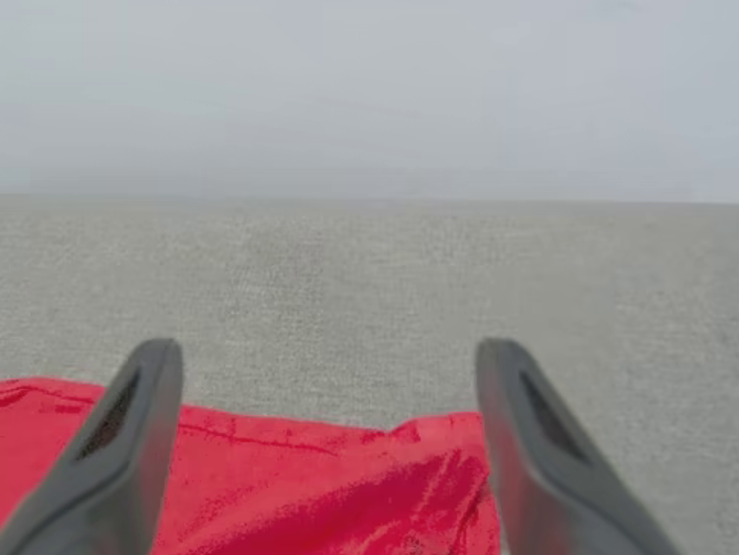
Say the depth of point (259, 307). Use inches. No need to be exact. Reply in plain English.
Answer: 15 inches, roughly.
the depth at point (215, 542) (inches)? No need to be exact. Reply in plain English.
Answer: Roughly 10 inches.
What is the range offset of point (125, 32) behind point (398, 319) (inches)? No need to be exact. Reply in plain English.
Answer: It's 10 inches farther away.
